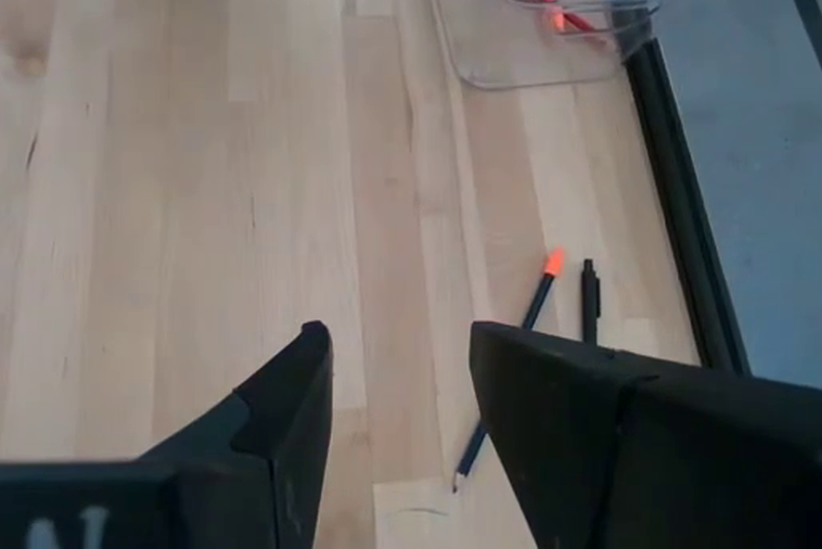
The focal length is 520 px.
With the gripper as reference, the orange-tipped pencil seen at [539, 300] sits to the right.
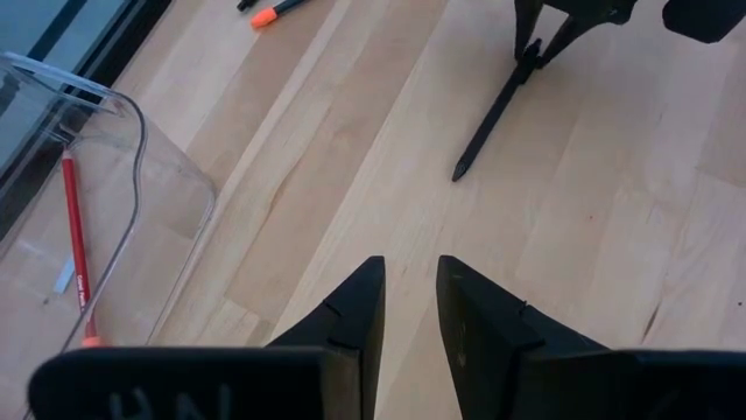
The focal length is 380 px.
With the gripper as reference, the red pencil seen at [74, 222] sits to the left.
